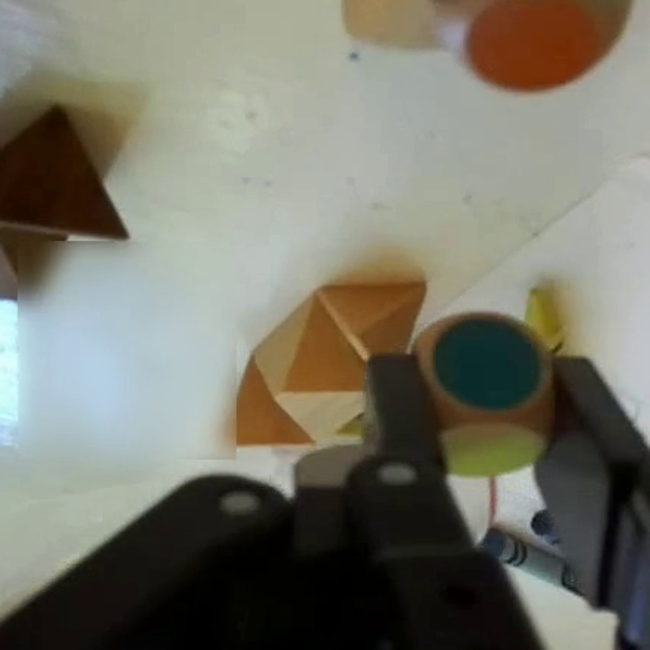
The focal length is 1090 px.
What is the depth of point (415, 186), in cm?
21.9
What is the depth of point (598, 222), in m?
0.223
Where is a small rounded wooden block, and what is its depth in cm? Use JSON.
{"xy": [484, 357], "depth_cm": 15.9}
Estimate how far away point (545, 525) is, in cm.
33.6
